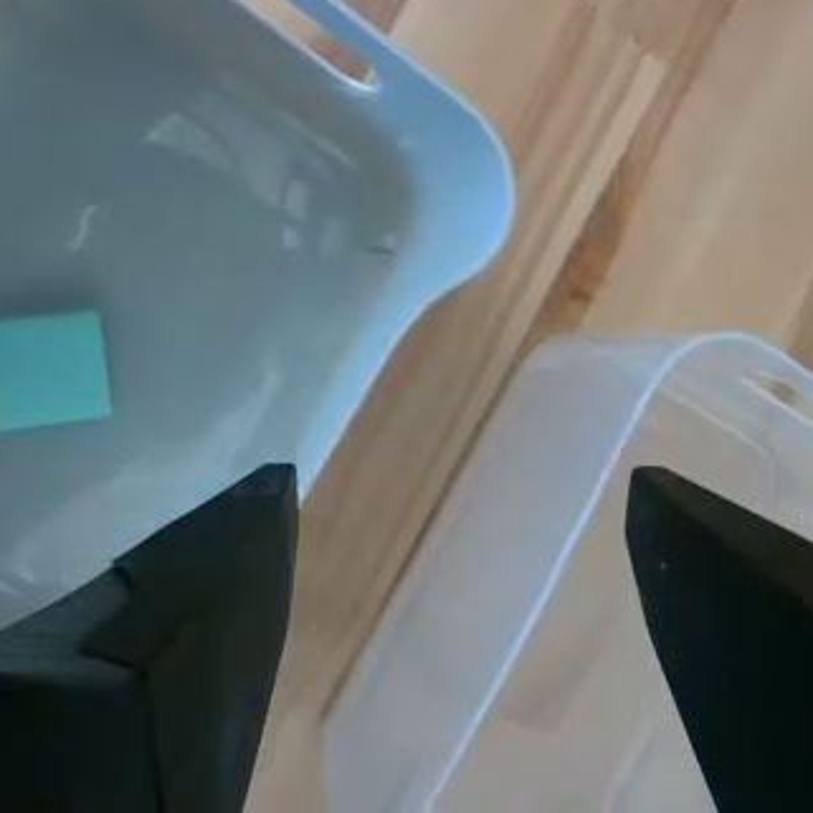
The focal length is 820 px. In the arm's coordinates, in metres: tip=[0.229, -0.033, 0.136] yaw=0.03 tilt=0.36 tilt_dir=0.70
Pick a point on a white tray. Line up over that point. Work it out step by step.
White tray: pixel (424, 143)
Where the gripper would land: (301, 370)
Gap right in the image: about 0.023 m
Gap up in the image: about 0.060 m
Image right, in the arm's axes = (cos(yaw), sin(yaw)) = (cos(0.03), sin(0.03)) = (1.000, 0.030)
Image up, in the arm's axes = (-sin(yaw), cos(yaw)) = (-0.030, 1.000)
Move = gap right * image right + gap up * image up = 0.023 * (1.000, 0.030) + 0.060 * (-0.030, 1.000) = (0.021, 0.061) m
Goal = tip + move = (0.229, -0.033) + (0.021, 0.061) = (0.250, 0.028) m
Distance to move = sqrt(0.021^2 + 0.061^2) = 0.065 m
Lined up already (within 0.02 m)? 0.065 >= 0.02, so no
